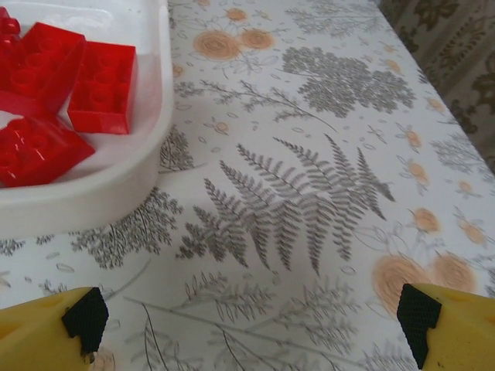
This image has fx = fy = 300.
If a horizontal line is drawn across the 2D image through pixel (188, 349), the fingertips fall above it.
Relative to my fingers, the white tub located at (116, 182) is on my left.
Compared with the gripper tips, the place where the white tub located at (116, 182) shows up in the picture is higher.
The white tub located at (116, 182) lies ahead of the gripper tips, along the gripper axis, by 4 centimetres.
